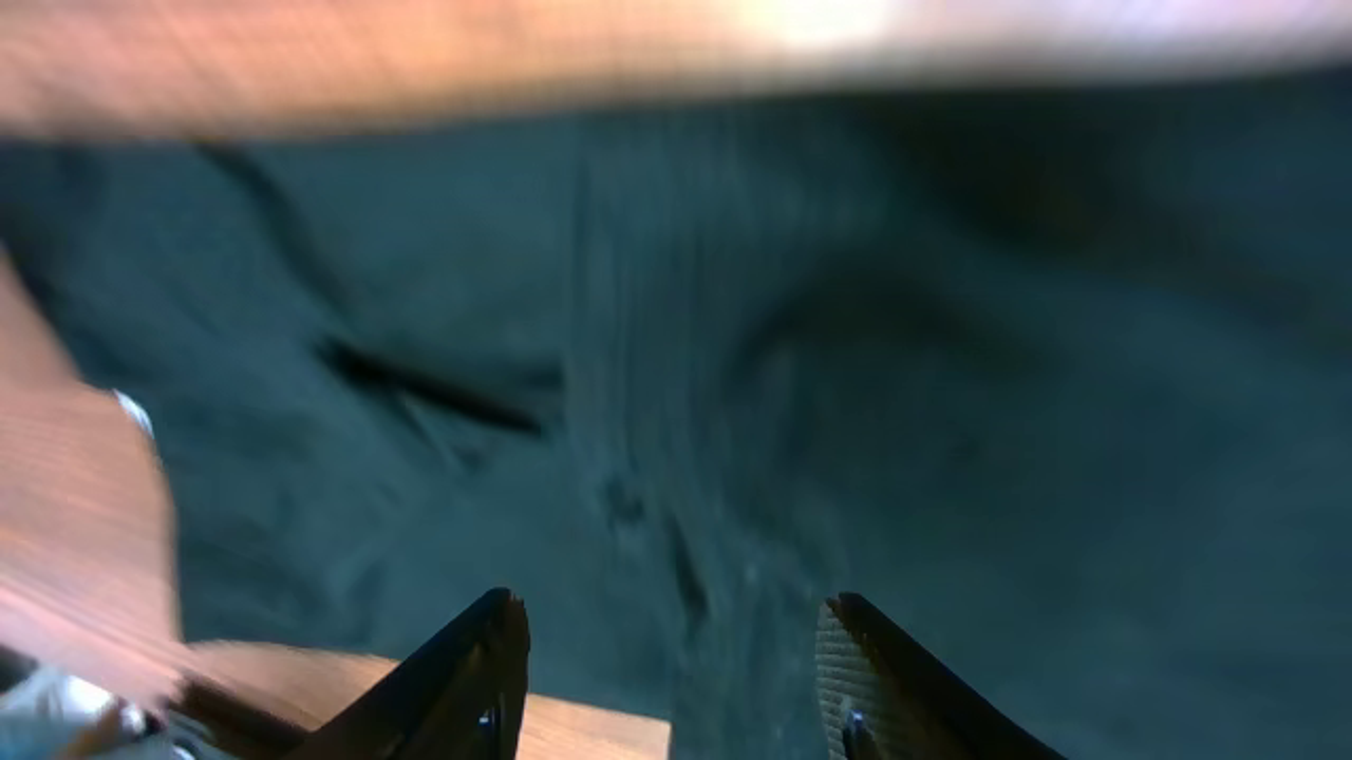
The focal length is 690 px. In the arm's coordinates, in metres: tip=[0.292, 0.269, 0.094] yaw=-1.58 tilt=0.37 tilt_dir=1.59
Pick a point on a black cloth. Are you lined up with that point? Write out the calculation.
Black cloth: at (691, 366)
Spot straight below the gripper: (809, 358)
Gap right in the image ≈ -0.032 m
Gap up in the image ≈ -0.008 m
Image right, in the arm's axes = (cos(yaw), sin(yaw)) = (cos(-1.58), sin(-1.58)) = (-0.009, -1.000)
Image up, in the arm's axes = (-sin(yaw), cos(yaw)) = (1.000, -0.009)
Move = gap right · image right + gap up · image up = -0.032 · (-0.009, -1.000) + (-0.008) · (1.000, -0.009) = (-0.008, 0.032) m
New position = tip + move = (0.292, 0.269) + (-0.008, 0.032) = (0.284, 0.301) m
Length of the move = √((-0.008)² + 0.032²) = 0.033 m
Lined up (within 0.02 m)? 0.033 ≥ 0.02, so no
